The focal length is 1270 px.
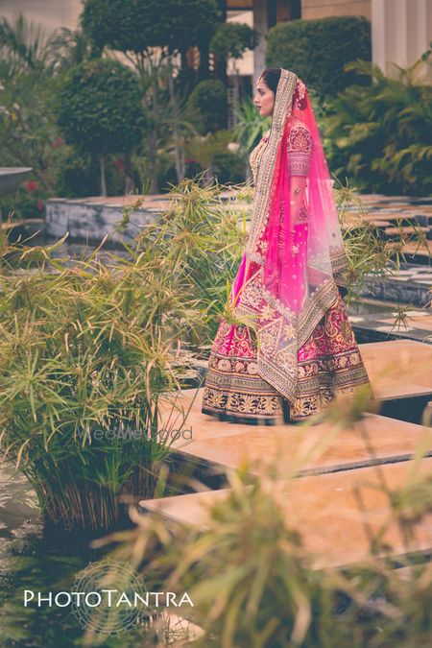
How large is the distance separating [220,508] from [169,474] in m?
2.89

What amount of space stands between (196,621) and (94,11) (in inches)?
517

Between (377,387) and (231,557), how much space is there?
12.8 feet

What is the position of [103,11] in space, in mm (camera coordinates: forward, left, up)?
(15680, 1388, 3852)

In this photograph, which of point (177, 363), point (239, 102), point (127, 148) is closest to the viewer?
point (177, 363)

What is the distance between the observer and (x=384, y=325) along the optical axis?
7758 mm

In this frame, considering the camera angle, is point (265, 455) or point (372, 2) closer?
point (265, 455)

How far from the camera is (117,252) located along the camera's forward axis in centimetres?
1377

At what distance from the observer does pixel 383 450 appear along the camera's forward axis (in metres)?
4.89

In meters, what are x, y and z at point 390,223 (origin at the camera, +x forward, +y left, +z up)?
(10.80, -1.48, 0.85)

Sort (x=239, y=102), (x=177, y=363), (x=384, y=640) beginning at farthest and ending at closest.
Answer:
(x=239, y=102)
(x=177, y=363)
(x=384, y=640)

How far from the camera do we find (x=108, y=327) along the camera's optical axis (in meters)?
4.47

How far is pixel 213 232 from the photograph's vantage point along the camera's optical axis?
22.5 feet

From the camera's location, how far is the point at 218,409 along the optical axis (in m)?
5.53

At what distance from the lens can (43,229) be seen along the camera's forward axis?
15789 mm

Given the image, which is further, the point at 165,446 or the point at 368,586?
the point at 165,446

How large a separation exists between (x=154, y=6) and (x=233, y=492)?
555 inches

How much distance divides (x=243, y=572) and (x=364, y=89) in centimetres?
1394

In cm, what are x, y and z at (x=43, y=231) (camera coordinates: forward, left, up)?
(1580, 214, 114)

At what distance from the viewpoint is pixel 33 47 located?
57.4ft

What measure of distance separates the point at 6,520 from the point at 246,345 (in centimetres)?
129

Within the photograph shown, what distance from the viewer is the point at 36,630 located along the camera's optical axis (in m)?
3.78
